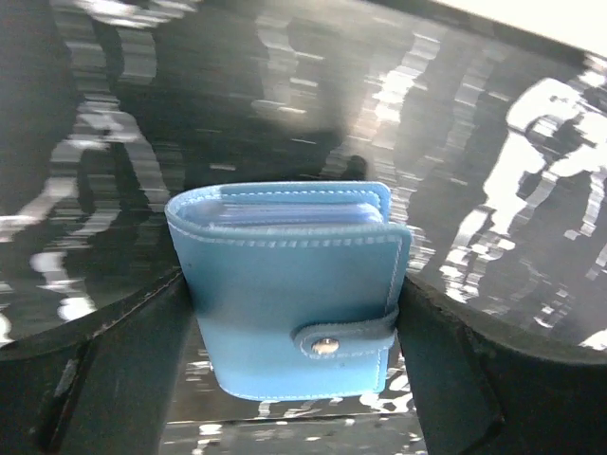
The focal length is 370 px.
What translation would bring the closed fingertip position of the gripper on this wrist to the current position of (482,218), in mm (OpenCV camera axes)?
(83, -24, 12)

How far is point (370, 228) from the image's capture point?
0.351 ft

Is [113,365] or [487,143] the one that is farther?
[487,143]

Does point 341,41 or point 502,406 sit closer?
point 502,406

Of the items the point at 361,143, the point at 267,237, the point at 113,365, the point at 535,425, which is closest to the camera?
the point at 535,425

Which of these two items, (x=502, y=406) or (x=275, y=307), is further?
(x=275, y=307)

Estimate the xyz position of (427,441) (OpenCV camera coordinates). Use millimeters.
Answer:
(39, 63, 110)

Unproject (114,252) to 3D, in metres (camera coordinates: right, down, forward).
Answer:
(-0.067, 0.008, 0.136)

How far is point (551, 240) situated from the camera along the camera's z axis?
0.589 feet

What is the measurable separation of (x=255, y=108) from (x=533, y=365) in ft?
0.32

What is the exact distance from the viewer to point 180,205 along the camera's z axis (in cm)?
11.7

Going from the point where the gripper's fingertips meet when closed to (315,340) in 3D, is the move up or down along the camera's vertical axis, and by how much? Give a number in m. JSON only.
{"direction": "down", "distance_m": 0.018}

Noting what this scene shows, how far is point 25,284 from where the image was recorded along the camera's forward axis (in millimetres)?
136

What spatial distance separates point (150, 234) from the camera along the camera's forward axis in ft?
0.44

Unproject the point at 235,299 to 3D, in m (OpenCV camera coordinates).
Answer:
(-0.020, 0.022, 0.119)

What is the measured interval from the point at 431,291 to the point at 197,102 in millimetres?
92

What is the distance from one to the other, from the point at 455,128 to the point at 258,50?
7.5 cm

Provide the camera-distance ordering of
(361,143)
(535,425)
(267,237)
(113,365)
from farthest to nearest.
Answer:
(361,143), (267,237), (113,365), (535,425)

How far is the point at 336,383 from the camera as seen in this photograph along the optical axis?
14.4 centimetres

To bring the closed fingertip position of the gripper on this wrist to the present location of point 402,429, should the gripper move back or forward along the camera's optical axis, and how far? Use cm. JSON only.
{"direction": "forward", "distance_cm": 12.7}

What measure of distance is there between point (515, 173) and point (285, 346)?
115 mm

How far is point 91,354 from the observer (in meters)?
0.08

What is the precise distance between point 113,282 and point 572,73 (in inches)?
7.28

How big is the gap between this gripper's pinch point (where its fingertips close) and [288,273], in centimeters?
3.8

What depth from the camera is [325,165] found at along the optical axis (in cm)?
13.2

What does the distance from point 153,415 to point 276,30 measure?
11.7 centimetres

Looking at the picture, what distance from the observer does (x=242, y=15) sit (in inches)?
3.93
